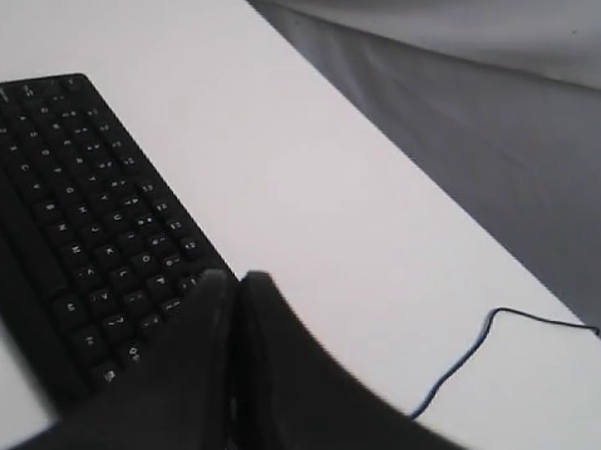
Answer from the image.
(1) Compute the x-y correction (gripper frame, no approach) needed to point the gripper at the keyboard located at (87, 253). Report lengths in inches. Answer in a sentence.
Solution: The gripper should go 3.4 in left and 4.3 in down.
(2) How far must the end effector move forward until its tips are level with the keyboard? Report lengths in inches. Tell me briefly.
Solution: 9.8 in along the approach axis.
